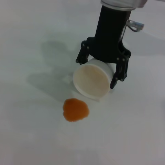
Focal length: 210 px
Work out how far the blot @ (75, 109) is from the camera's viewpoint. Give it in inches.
Close to 15 in.
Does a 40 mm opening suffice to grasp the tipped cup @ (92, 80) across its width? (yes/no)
no
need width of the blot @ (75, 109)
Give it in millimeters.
Around 48 mm across.
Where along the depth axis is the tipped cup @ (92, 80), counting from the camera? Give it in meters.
Estimated at 0.40 m.
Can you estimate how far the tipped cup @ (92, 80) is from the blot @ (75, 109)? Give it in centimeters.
Around 7 cm.
